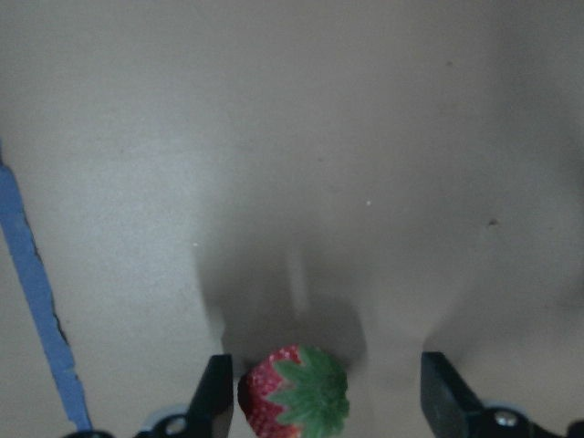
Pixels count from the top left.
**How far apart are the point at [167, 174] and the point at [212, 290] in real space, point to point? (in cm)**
Approximately 4.1 centimetres

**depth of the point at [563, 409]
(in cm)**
Approximately 15.5 centimetres

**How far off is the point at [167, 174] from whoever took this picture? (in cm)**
Approximately 13.0 centimetres

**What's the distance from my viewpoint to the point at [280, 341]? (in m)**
Approximately 0.148 metres

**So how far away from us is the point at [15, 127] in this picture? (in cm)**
Approximately 12.7 centimetres

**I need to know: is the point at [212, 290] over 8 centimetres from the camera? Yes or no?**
Yes

